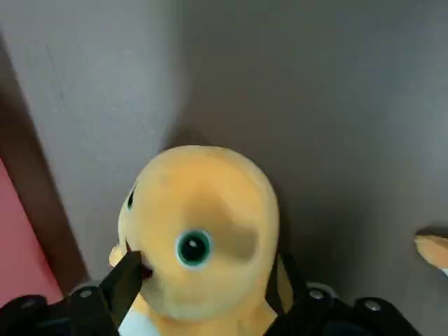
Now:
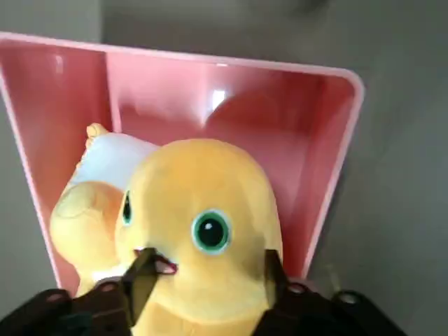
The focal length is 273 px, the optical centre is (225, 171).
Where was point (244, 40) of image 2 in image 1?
out of view
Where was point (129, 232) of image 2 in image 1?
moved
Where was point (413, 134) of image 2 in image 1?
[76, 74]
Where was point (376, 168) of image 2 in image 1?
[65, 122]
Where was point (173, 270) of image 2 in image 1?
moved
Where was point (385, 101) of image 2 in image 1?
[21, 38]
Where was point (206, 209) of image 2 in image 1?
moved
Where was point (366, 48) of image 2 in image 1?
out of view
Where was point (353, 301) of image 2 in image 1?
on the gripper
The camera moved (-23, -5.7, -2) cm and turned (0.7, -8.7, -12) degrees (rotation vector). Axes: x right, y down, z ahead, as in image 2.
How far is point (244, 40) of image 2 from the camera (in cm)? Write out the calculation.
Match in image 1: out of view, so can't triangulate
Estimated depth: about 23.4 cm
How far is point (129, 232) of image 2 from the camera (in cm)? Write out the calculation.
Match in image 1: it moved, so can't triangulate
Estimated depth: about 15.0 cm
